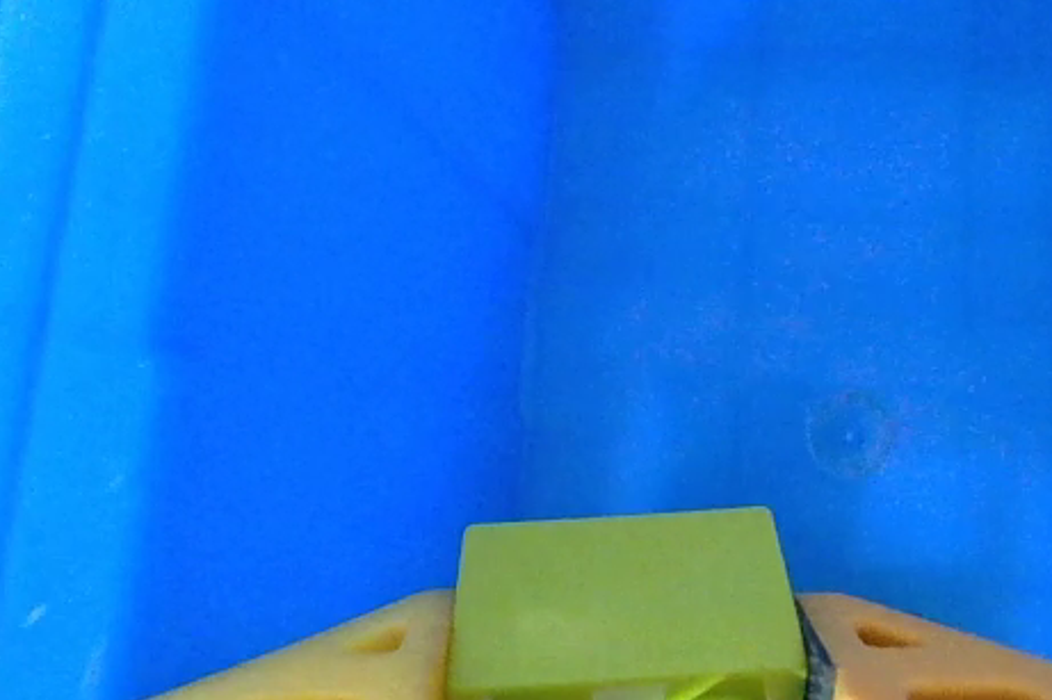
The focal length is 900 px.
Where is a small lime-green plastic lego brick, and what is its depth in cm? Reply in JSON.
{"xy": [626, 669], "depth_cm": 7.7}
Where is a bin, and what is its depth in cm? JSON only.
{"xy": [745, 69], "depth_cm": 18.5}
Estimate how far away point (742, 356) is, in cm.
17.6
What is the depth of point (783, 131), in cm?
18.2
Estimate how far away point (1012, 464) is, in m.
0.164
